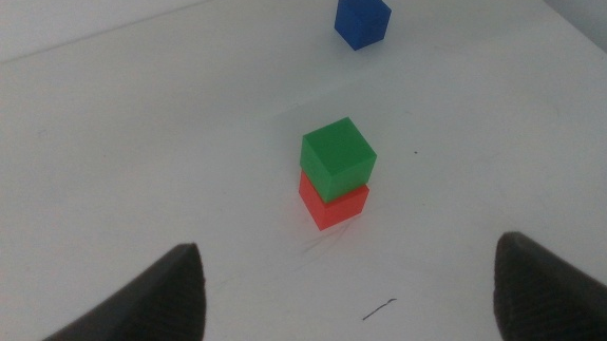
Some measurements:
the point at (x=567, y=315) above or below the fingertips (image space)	below
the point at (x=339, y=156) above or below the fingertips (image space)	above
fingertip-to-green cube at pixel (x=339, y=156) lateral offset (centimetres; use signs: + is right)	-0.2
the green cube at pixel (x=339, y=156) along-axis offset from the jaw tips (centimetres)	30.4
